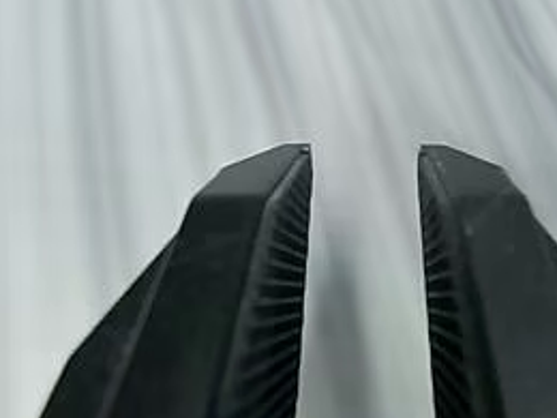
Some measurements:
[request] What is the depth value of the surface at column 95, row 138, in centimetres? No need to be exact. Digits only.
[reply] 14
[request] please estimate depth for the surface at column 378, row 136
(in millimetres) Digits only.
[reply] 138
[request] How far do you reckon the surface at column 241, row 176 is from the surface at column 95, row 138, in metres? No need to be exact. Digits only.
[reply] 0.06
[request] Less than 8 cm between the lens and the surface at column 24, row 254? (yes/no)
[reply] no
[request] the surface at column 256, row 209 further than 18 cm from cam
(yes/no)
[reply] no
